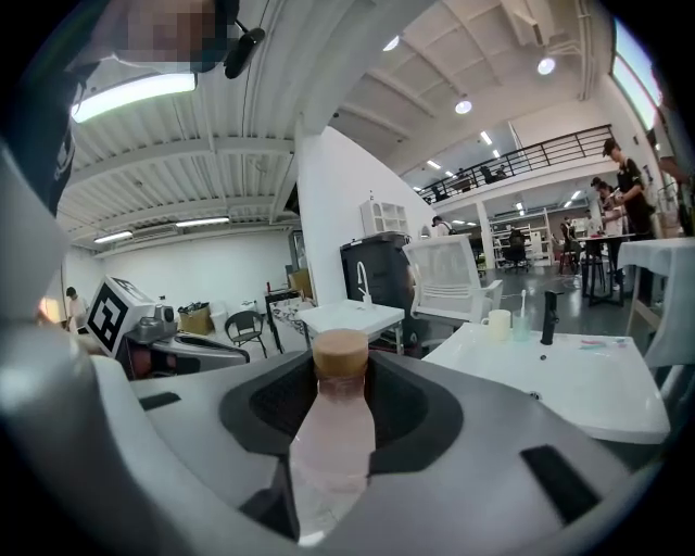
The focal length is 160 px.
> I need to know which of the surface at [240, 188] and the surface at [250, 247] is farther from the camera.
surface at [250, 247]
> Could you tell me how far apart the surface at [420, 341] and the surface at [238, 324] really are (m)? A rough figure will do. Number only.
2.4
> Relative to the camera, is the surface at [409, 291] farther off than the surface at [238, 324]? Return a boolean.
False
